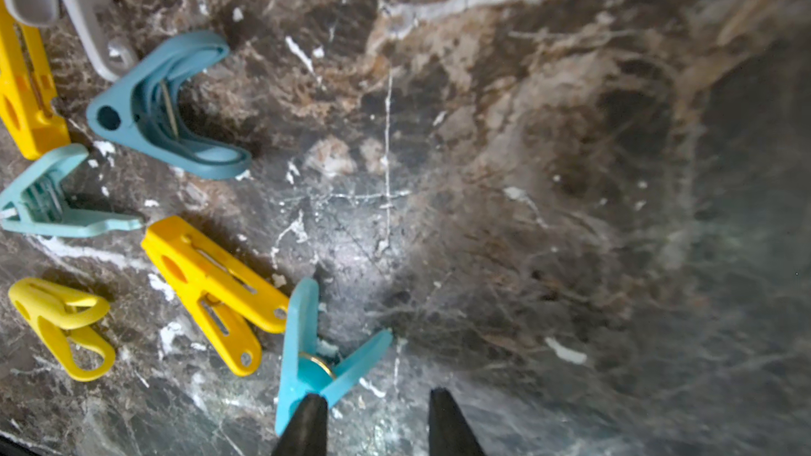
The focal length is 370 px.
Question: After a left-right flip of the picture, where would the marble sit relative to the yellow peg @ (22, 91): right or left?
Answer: Left.

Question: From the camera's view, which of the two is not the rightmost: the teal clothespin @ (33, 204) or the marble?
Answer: The teal clothespin.

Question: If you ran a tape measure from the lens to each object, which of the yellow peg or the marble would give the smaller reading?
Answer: The marble.

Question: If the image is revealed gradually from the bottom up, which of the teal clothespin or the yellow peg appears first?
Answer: The teal clothespin.

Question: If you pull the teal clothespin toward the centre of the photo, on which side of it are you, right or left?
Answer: Right.

